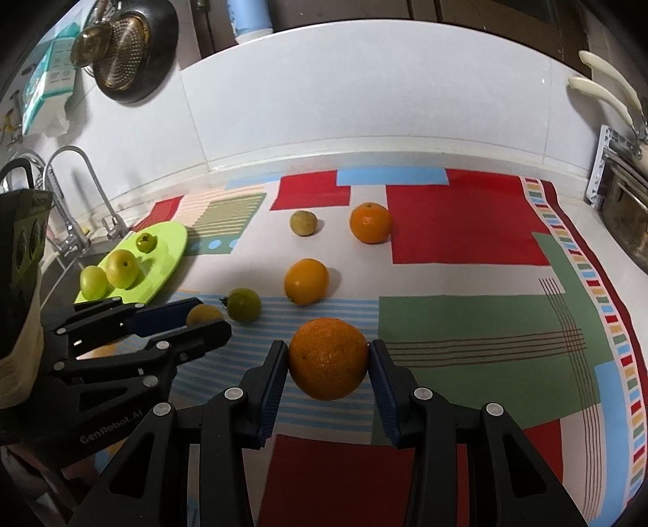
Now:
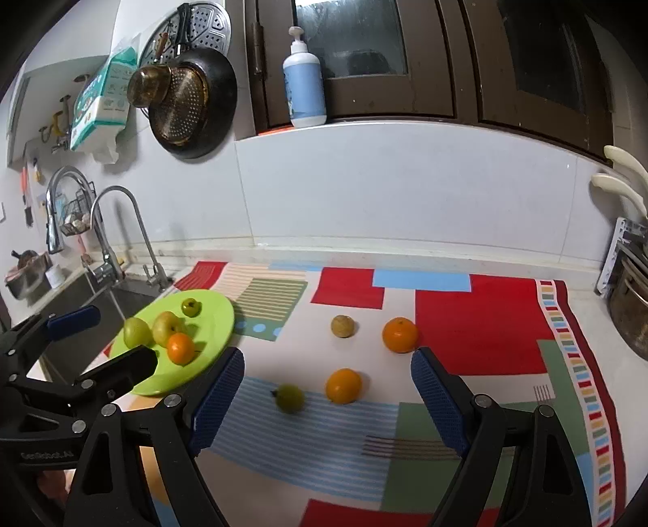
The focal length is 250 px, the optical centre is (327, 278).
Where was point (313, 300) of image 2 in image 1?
[272, 208]
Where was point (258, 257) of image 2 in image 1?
[214, 181]
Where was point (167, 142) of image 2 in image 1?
[112, 91]
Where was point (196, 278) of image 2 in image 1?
[154, 219]
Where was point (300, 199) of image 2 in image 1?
[251, 111]
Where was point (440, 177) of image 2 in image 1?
[399, 69]
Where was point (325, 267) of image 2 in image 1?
[283, 176]
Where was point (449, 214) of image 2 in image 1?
[414, 107]
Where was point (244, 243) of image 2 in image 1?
[199, 171]
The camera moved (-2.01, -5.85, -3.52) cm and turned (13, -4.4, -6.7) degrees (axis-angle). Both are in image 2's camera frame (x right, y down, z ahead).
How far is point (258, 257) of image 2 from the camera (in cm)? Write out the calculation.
Same point in image 1: (214, 181)
Lens distortion: too large to triangulate
Depth ≈ 47.0 cm
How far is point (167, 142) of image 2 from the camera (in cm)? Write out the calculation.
Same point in image 1: (112, 91)
Lens distortion: too large to triangulate
Depth ≈ 35.4 cm
